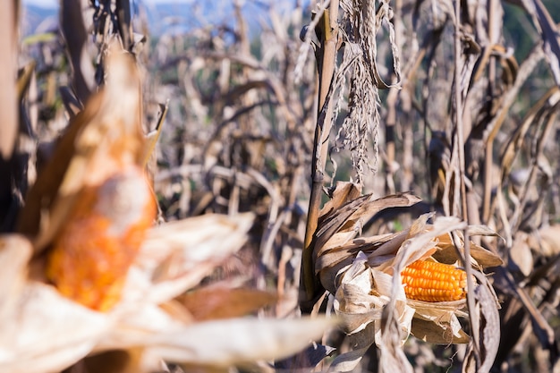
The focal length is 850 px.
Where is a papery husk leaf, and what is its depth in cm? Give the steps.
Location: (88, 149)
Edge pixels: (34, 246), (138, 71)
Apparent size = sqrt((138 - 34)**2 + (246 - 71)**2) = 204 px
Real size ~ 15.6 cm
Depth = focal length * real size / apparent size = 850 * 15.6 / 204 = 65.0 cm
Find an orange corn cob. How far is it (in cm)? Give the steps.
Location: (102, 239)
Edge pixels: (73, 300), (138, 169)
Apparent size = sqrt((138 - 73)**2 + (300 - 169)**2) = 146 px
Real size ~ 11.3 cm
Depth = focal length * real size / apparent size = 850 * 11.3 / 146 = 65.8 cm
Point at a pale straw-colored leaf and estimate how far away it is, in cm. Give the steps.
Location: (236, 341)
Edge pixels: (148, 348), (335, 323)
Apparent size = sqrt((335 - 148)**2 + (348 - 323)**2) = 189 px
Real size ~ 13.6 cm
Depth = focal length * real size / apparent size = 850 * 13.6 / 189 = 61.2 cm
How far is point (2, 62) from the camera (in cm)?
67.6
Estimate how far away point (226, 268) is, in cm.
74.4
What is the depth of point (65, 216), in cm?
64.3
